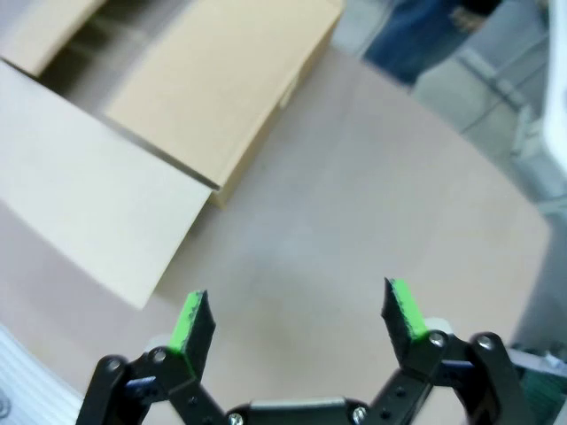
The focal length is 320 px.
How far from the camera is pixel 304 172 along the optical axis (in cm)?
38.3

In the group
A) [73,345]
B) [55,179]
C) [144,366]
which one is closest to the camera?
[144,366]

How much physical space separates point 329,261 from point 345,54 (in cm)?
28.6

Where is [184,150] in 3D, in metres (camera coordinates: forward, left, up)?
(0.259, 0.084, 0.059)

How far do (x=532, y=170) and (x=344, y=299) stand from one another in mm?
1734

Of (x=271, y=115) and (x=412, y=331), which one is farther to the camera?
(x=271, y=115)

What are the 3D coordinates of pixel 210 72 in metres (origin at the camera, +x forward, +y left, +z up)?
(0.265, 0.066, 0.133)

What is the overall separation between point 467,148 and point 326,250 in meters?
0.268

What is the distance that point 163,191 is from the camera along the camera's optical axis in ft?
0.846

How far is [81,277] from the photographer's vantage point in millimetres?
338

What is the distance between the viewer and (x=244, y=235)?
14.49 inches

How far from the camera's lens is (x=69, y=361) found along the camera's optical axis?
0.325 meters

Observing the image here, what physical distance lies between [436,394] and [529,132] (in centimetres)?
190.1

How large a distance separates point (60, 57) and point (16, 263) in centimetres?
30.5

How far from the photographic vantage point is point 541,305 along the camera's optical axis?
1.214m

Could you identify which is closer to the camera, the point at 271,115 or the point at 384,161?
the point at 271,115

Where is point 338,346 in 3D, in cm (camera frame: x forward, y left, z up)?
(36.8, -6.6, -15.4)

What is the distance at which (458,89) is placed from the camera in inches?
60.17

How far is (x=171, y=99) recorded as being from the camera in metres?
0.256

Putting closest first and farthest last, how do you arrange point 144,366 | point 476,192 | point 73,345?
point 144,366, point 73,345, point 476,192

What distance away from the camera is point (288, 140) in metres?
0.385

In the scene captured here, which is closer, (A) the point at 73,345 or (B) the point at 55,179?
(B) the point at 55,179

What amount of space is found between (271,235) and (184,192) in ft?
0.450
